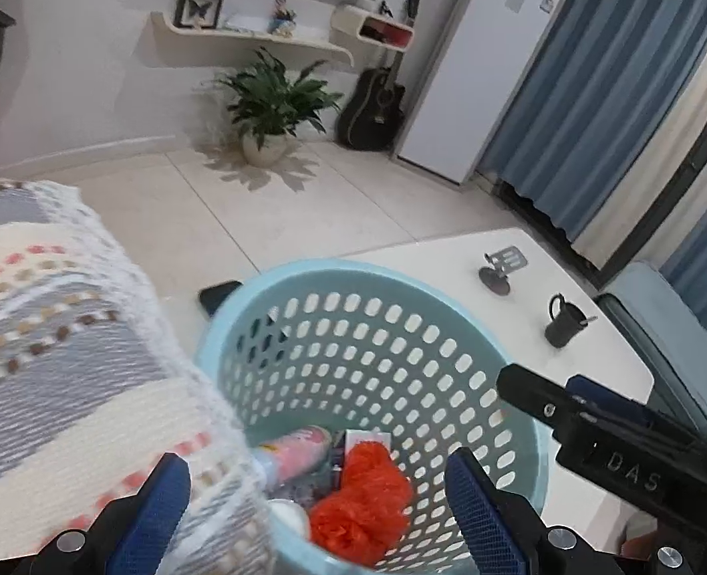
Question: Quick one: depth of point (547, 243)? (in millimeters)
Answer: 2456

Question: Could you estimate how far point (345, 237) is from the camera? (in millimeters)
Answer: 1608

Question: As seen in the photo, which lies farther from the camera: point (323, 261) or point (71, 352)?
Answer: point (323, 261)

